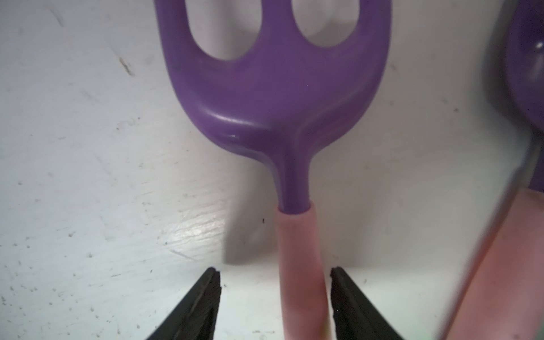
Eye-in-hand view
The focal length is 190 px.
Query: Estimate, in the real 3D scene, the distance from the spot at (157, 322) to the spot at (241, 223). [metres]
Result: 0.083
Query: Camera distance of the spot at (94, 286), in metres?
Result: 0.110
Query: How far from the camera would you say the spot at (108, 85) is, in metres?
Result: 0.082
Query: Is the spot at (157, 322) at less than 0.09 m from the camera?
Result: No
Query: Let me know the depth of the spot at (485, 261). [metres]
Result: 0.102
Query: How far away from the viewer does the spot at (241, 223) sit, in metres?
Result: 0.100
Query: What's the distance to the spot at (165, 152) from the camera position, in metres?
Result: 0.089
